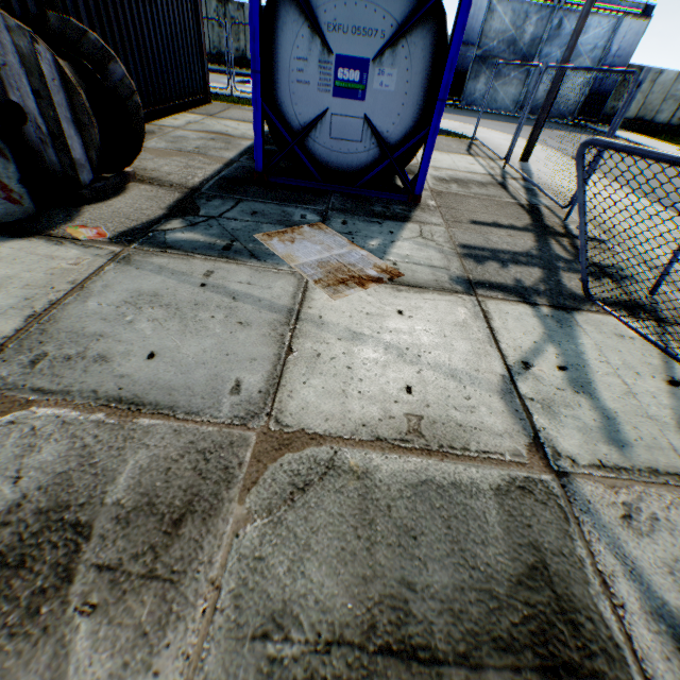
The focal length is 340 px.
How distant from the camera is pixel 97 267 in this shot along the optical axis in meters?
3.35

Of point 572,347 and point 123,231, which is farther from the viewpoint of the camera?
point 123,231

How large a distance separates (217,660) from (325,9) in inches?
261

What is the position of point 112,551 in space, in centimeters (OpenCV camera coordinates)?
(-107, 99, 159)

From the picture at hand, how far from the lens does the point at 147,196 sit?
4.84m

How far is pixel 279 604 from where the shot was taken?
1.52m

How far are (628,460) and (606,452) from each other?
14 cm

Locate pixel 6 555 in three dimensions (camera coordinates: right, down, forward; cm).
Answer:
(-150, 97, 154)

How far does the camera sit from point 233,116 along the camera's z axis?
33.6 ft

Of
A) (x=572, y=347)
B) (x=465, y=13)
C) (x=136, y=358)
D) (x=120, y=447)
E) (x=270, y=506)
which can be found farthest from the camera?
(x=465, y=13)

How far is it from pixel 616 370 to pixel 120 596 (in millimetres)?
3908

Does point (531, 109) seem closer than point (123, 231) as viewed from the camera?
No

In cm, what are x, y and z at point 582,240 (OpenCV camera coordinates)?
(252, -103, 353)

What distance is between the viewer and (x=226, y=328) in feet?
9.45

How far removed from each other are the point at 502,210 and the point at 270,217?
4.30m

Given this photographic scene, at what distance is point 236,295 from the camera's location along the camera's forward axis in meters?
3.26

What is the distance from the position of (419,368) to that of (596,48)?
31.1 meters

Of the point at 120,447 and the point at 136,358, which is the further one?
the point at 136,358

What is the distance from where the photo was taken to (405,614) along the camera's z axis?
1542 millimetres

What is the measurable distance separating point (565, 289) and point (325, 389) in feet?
11.4

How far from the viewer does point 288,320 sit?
3.07 metres

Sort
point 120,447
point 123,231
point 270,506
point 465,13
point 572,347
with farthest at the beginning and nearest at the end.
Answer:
point 465,13 → point 123,231 → point 572,347 → point 120,447 → point 270,506

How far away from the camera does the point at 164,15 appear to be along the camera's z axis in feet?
27.4
